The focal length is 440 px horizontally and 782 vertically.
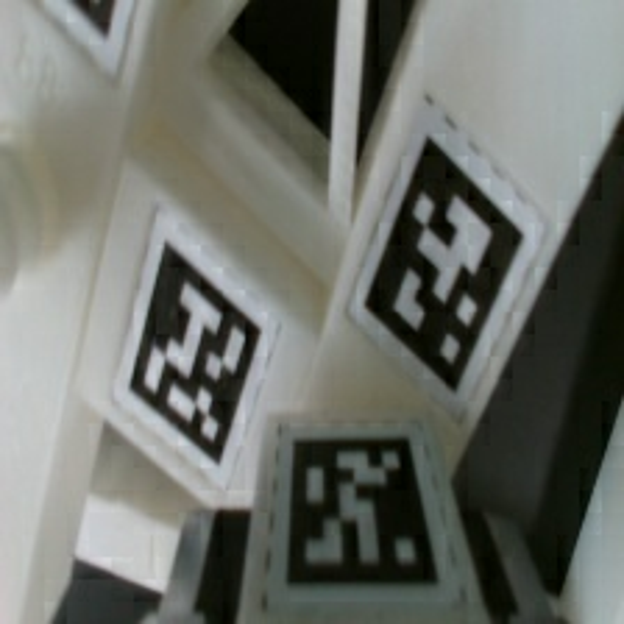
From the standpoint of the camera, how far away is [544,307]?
178mm

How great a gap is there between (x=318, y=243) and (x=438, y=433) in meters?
0.031

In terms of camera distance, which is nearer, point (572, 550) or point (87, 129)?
point (87, 129)

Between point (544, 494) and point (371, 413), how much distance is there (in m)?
0.149

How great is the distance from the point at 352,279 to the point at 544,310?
5.17 inches

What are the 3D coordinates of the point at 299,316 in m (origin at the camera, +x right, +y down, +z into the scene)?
(-0.003, 0.001, 0.082)

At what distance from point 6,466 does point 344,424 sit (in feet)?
0.235

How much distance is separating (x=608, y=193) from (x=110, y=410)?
0.175 m

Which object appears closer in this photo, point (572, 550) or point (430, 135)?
point (430, 135)

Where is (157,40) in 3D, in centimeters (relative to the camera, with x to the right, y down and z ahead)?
(-2.7, -2.6, 7.6)

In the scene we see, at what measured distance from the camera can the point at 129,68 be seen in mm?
73

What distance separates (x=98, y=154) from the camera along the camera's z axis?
77 mm

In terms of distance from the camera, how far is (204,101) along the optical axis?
82 millimetres

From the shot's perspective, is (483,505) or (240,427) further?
(483,505)

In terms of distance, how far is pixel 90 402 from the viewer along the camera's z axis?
89 millimetres

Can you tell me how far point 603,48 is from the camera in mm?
68

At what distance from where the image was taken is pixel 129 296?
8.3 cm

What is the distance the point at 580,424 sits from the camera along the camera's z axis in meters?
0.188

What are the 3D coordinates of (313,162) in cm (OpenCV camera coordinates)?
(-0.1, -1.7, 9.0)

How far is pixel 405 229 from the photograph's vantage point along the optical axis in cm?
7.7
